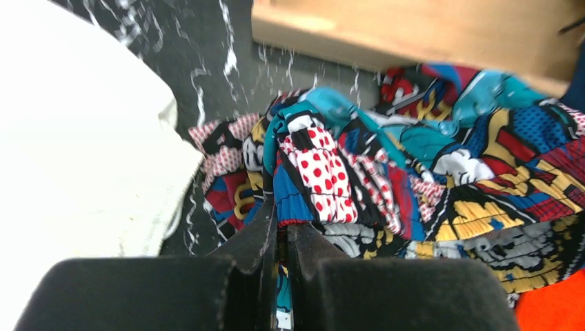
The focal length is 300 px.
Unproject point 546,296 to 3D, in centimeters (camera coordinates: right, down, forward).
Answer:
(31.5, 15.6, 35.7)

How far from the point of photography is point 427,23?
1.169 feet

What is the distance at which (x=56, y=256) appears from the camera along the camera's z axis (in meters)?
0.29

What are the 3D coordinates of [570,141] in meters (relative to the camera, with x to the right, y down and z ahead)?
(0.182, -0.018, 0.188)

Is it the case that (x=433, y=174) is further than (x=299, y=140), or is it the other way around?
(x=433, y=174)

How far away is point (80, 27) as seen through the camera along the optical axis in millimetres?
308

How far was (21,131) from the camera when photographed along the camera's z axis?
0.28 meters

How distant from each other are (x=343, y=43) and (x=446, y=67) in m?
0.11

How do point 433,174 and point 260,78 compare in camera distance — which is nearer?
point 433,174

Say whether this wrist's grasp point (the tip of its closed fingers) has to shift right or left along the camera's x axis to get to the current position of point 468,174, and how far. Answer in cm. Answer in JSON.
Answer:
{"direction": "right", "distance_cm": 13.0}

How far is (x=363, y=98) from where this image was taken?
0.35 m

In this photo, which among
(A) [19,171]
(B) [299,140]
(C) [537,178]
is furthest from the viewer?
(A) [19,171]

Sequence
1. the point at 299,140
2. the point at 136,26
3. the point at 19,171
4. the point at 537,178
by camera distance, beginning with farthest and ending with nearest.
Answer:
the point at 136,26 → the point at 19,171 → the point at 537,178 → the point at 299,140

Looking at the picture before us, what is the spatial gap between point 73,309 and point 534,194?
238 millimetres

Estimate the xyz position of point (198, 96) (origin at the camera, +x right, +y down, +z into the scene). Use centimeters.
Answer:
(-10.1, -8.1, 33.8)

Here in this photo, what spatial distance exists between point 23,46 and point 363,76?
1.142 feet

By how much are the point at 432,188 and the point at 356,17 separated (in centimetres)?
24.6

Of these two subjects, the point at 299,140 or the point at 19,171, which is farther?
the point at 19,171

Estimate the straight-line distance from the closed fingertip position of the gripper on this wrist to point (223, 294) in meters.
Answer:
0.11

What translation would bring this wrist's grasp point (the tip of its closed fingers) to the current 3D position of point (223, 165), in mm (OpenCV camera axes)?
(-63, -21, 160)

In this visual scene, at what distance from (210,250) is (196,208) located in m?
0.05

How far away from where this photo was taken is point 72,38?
11.75 inches

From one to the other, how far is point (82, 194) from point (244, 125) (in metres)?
0.17

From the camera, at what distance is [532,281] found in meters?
0.23

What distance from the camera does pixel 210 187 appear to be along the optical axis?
1.046ft

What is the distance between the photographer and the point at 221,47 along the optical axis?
13.46 inches

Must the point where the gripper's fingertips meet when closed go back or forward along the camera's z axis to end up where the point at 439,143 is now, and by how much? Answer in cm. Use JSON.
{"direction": "forward", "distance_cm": 8.2}
